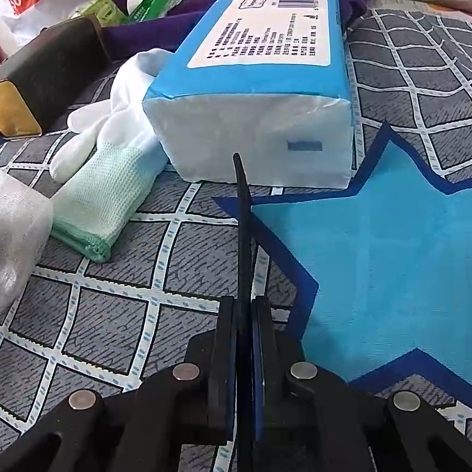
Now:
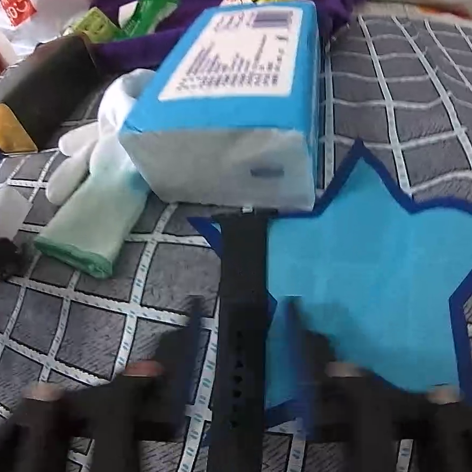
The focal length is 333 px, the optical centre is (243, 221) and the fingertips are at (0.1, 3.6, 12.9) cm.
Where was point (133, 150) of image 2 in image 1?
[159, 120]
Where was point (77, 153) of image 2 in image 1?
[86, 130]
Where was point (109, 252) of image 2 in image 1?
[110, 233]
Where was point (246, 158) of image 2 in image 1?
[284, 128]
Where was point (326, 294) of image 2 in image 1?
[368, 270]
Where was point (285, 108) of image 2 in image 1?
[327, 77]
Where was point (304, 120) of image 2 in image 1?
[345, 90]
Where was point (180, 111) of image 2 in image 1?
[214, 77]
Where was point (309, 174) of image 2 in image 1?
[348, 148]
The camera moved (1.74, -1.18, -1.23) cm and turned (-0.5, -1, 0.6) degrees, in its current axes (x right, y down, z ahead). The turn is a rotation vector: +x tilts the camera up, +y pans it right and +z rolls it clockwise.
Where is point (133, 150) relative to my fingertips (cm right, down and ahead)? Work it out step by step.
In image 1: (159, 120)
Lens distortion: small
Without the rotation = (159, 120) rotated by (0.5, 1, -0.6) degrees = (164, 118)
Shift in y = 118 - 150 = -32 px
Pixels from centre = 118 - 221 = -103 px
Depth = (focal length * move down - pixels from centre * move ahead) / shift = (333 * (-1.18) - (-103) * (-1.23)) / (-32) = (-392.94 - 126.69) / (-32) = -519.63 / (-32) = 16.2 cm
Right of the camera ~ -5.7 cm
Down from the camera ~ -3.6 cm
Offset = (right, down, depth) - fingertips = (-5.7, -3.6, 16.2) - (0.1, 3.6, 12.9) = (-5.8, -7.2, 3.3) cm
Between the fingers? no
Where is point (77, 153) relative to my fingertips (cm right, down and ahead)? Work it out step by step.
In image 1: (86, 130)
Lens distortion: too large to triangulate
Estimated depth ~ 20.7 cm
Right of the camera ~ -11.6 cm
Down from the camera ~ -4.7 cm
Offset = (right, down, depth) - fingertips = (-11.6, -4.7, 20.7) - (0.1, 3.6, 12.9) = (-11.7, -8.3, 7.8) cm
Between the fingers? no
